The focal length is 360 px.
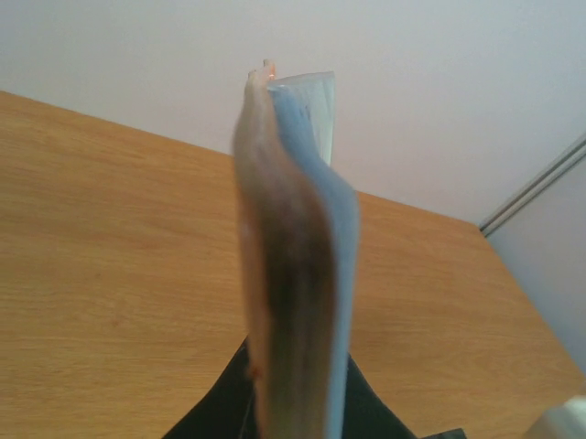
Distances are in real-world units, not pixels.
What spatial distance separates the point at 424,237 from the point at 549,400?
32.9 cm

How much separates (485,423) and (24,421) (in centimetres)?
50.5

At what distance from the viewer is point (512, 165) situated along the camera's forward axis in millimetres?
775

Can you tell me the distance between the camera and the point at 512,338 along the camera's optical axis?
0.62m

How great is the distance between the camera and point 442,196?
80.7cm

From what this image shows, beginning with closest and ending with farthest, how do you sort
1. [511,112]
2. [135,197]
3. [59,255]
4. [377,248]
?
[59,255], [135,197], [377,248], [511,112]

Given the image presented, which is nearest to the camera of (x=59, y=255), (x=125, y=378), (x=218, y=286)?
(x=125, y=378)

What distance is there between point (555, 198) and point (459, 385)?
1.774ft

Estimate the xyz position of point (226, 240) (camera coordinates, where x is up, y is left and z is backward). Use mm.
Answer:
(-31, 84, -477)

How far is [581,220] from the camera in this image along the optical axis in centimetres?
73.6

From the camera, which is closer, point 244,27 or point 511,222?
point 244,27

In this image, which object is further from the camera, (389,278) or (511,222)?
(511,222)

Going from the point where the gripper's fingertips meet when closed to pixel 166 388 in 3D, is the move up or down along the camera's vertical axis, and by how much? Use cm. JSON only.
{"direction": "down", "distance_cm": 11.9}

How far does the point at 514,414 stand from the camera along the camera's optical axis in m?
0.50

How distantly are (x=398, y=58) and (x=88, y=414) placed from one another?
586mm

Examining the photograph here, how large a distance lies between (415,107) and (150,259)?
1.632 feet

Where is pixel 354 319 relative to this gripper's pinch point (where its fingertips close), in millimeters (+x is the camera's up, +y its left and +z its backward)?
(-105, -86, -387)

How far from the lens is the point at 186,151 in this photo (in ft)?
1.86

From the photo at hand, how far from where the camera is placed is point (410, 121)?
2.110ft

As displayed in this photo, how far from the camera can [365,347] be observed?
45.7 cm

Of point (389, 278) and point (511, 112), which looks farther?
point (511, 112)

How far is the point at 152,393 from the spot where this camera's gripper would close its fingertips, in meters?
0.27

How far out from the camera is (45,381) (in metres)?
0.28

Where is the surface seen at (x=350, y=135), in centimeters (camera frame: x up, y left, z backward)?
(14.5, -10.7, -64.1)

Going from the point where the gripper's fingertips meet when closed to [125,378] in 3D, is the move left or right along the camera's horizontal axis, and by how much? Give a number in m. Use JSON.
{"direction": "left", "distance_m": 0.144}

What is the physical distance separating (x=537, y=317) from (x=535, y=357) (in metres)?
0.13

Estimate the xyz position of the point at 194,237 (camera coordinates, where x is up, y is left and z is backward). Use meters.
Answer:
(-0.026, 0.121, -0.454)
